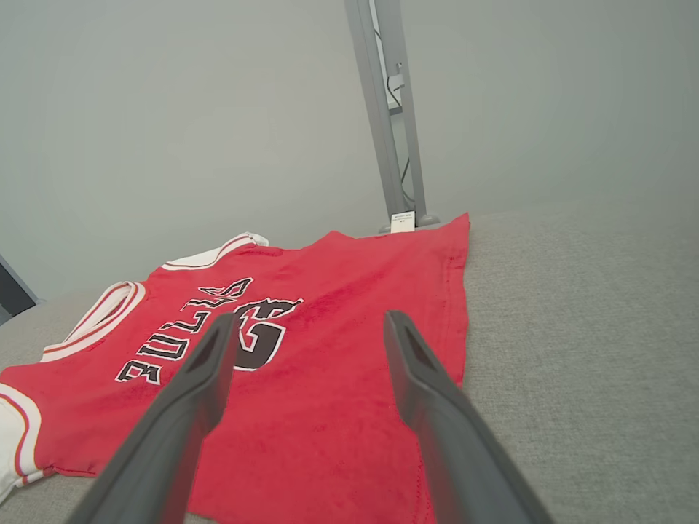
Depth reading at the spot at pixel 457,318?

About 24.7 cm

Compute the norm of the vector from the red cloth located at 314,407 to the spot at pixel 512,62.

About 57.1 cm

Estimate, in the real 3D scene, the distance from the spot at pixel 100,46 to the spot at pixel 46,437.

About 62.7 cm

What's the depth of the spot at pixel 46,437 in this frame?

About 22.2 cm

Give the depth of the red cloth located at 314,407 relative to the camera.

About 20.9 cm

